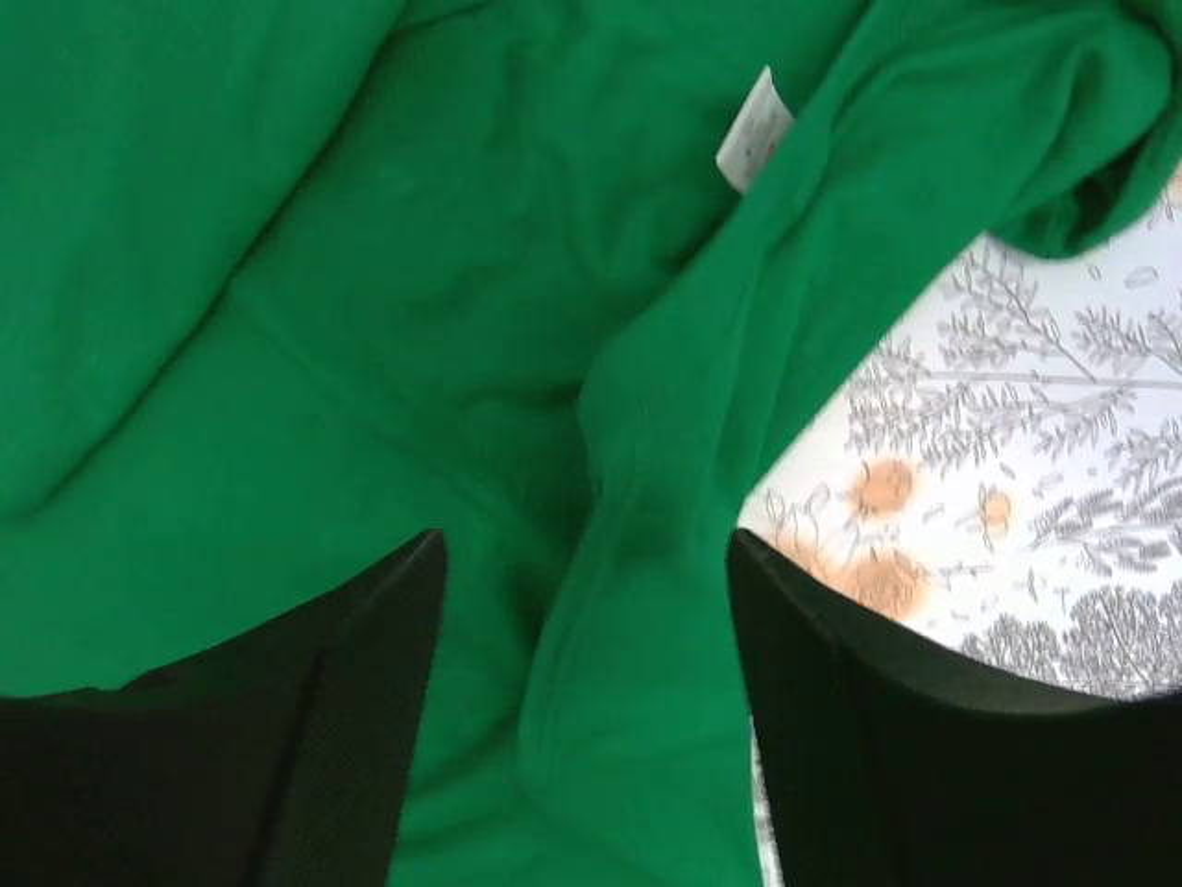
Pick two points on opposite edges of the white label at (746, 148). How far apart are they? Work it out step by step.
True size: about 3.0 cm
Opposite edges: (728, 181), (778, 94)
Size in pixels = sqrt((778 - 728)^2 + (181 - 94)^2) = 100 px
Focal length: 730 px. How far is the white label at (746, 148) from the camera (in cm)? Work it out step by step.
Distance from the camera = focal length * true size / size in pixels = 730 * 3.0 / 100 = 21.9 cm
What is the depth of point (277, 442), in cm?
22.9
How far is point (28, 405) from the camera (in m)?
0.210
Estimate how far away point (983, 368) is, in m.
0.249
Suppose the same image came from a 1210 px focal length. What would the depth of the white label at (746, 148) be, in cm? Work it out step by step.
Distance from the camera = focal length * true size / size in pixels = 1210 * 3.0 / 100 = 36.3 cm
